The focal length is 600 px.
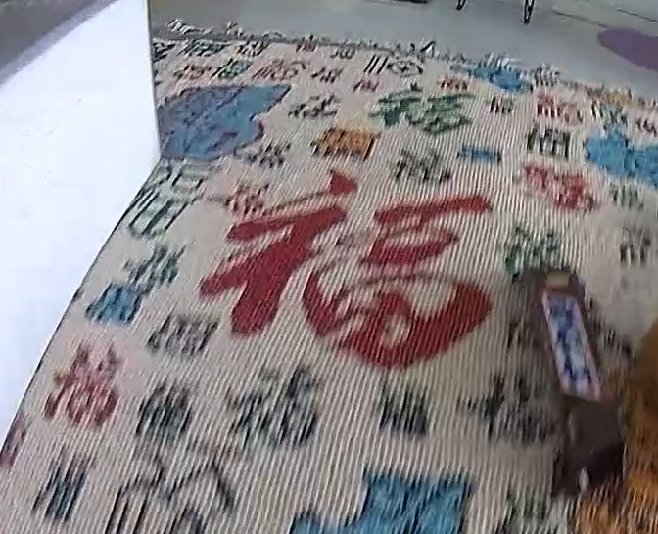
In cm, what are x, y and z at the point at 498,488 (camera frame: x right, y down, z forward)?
(5.3, 7.1, 17.8)

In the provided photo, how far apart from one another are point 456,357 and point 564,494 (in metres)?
0.067

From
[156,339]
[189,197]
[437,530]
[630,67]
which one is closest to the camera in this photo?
[437,530]

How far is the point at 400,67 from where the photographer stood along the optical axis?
435mm

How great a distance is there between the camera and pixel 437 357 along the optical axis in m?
0.222

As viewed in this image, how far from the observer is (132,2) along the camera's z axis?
0.847 feet

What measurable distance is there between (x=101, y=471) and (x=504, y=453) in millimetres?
139

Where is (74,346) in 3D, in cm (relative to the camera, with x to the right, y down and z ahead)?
(-10.5, 2.6, 23.2)

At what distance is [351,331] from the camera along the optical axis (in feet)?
0.766

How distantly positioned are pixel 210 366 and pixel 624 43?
97.71 inches

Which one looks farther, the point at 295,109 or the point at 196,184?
the point at 295,109

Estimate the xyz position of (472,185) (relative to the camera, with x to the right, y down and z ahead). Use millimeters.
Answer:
(73, -44, 311)

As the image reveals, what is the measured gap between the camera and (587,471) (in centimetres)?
17.1

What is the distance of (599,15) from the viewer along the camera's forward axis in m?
2.328

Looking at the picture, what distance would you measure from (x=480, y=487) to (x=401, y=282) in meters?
0.099

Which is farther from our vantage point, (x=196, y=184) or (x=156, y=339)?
(x=196, y=184)

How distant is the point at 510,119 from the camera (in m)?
0.375

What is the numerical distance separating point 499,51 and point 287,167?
1.861m

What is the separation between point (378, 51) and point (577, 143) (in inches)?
7.18

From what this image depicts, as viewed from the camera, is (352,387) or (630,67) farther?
(630,67)

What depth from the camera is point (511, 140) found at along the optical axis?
35.2cm

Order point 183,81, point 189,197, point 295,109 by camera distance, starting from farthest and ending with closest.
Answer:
point 183,81 → point 295,109 → point 189,197

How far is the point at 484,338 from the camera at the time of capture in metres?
0.229
